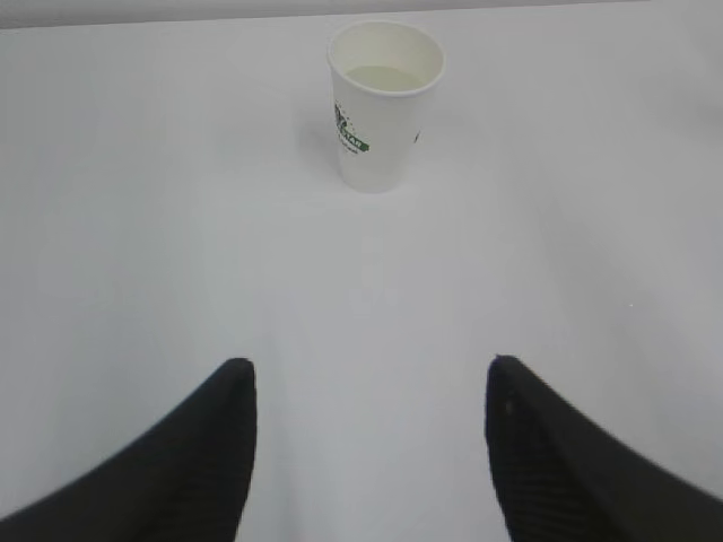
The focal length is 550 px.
The white paper cup measures 70 millimeters across.
Tip to tip, the white paper cup measures about 126 millimeters.
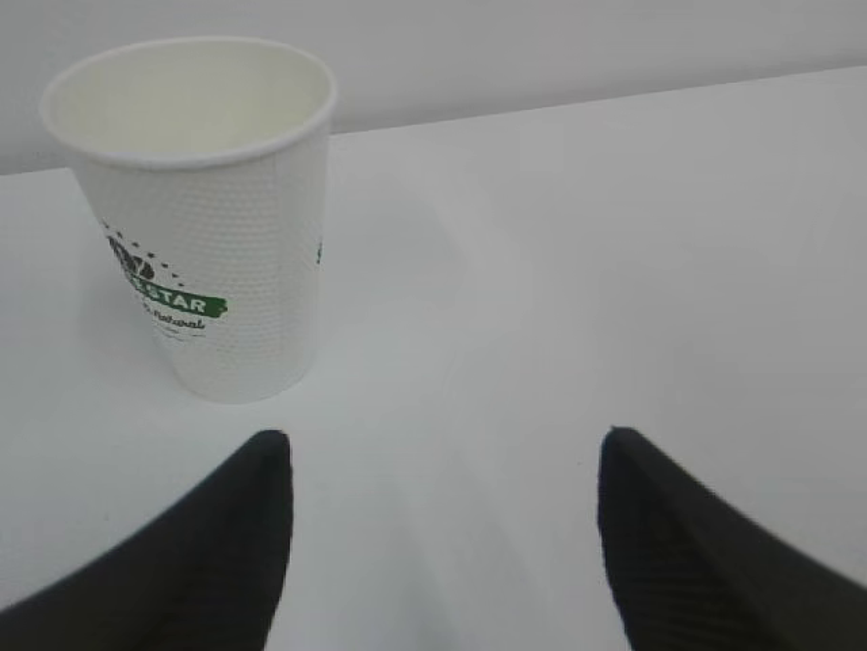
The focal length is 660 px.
The cup measures 76 millimeters across.
Tip to tip, the cup measures about 115 millimeters.
